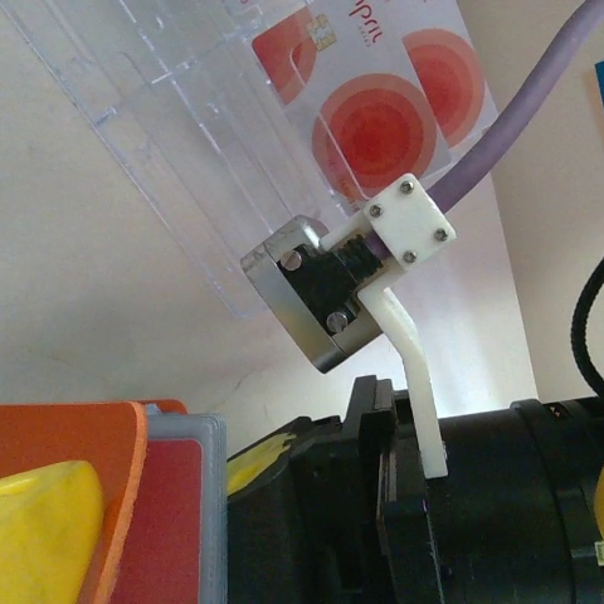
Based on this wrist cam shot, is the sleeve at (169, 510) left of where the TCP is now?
yep
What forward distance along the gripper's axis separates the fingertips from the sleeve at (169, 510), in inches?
Roughly 0.3 in.
